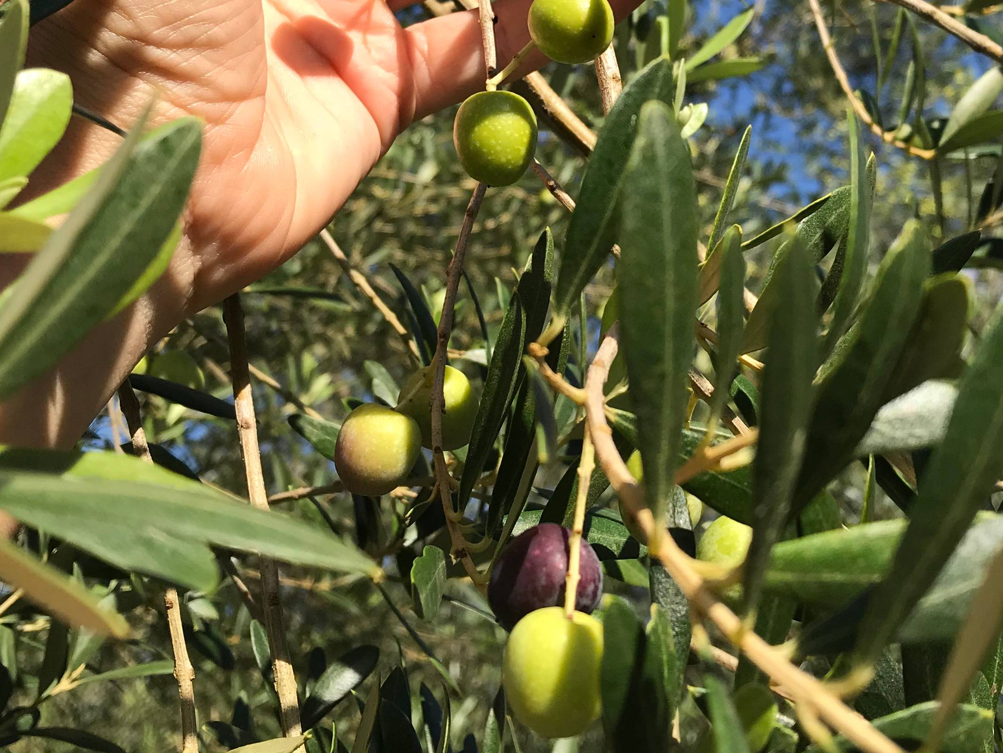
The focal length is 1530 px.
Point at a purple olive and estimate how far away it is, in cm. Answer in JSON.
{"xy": [542, 575], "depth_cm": 26.2}
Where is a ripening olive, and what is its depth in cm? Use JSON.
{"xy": [555, 672], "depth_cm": 23.7}
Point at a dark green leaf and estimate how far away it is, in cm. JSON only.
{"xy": [971, 441], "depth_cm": 18.4}
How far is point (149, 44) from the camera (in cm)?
39.0
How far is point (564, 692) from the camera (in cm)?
23.7
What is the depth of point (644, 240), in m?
0.199
